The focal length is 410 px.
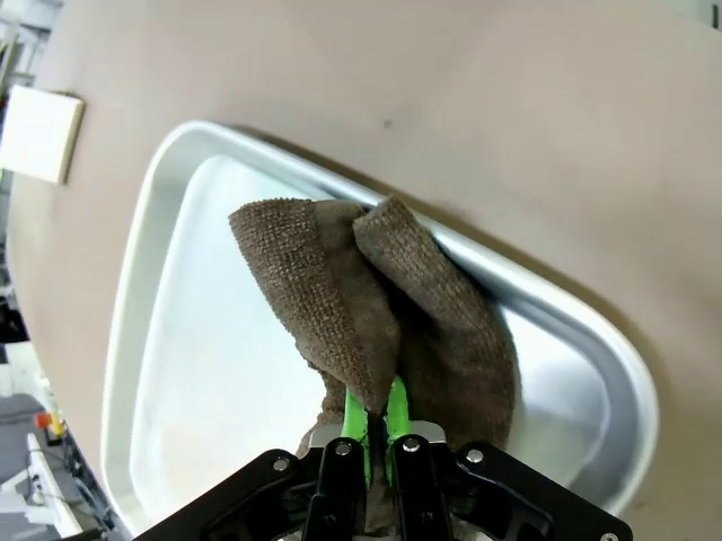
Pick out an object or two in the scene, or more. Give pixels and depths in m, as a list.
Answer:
- tray [204, 339]: 0.244 m
- cloth [340, 293]: 0.123 m

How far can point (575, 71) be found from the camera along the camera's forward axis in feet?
0.424

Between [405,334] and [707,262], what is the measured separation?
0.112 meters

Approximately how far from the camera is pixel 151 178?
0.233 metres

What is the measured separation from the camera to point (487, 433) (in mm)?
135

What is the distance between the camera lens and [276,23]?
0.211 metres

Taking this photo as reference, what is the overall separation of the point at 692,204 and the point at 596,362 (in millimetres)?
67

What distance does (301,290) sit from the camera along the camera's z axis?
12.0 centimetres

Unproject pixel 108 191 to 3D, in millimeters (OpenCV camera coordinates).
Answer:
(-234, -82, 330)

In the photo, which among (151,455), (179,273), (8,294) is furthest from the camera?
(8,294)

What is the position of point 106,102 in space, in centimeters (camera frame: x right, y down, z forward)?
(-26.4, -18.5, 34.6)

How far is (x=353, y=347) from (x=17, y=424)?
3.905 m

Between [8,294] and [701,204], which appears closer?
[701,204]

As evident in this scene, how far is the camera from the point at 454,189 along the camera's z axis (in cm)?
15.9

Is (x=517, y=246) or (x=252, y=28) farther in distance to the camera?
(x=252, y=28)

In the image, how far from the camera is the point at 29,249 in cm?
53.7

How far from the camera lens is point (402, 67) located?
0.554 feet
